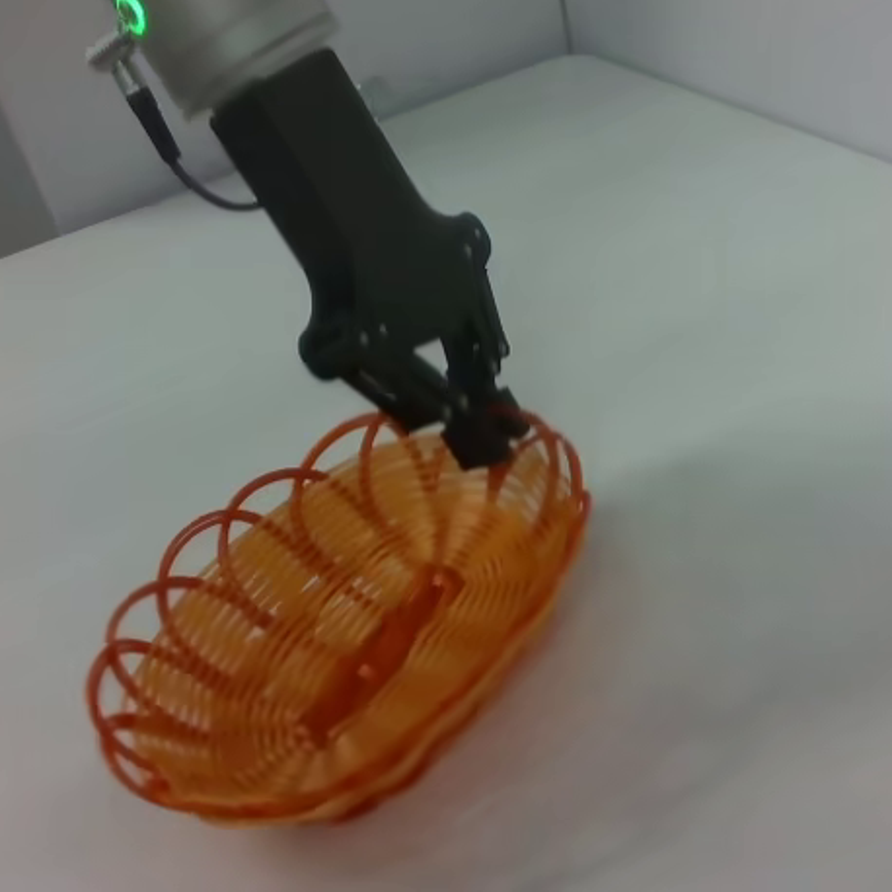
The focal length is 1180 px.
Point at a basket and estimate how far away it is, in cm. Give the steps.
Pixel: (312, 669)
Opposite edges: (175, 809), (456, 468)
Span in pixels = √((456 − 175)² + (809 − 468)²) = 442 px
Actual span ≈ 15.8 cm
Distance from the camera = focal length × actual span ÷ span in pixels = 1180 × 15.8 ÷ 442 = 42.2 cm
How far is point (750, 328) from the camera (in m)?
0.565
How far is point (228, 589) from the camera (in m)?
0.429
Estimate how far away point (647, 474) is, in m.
0.495
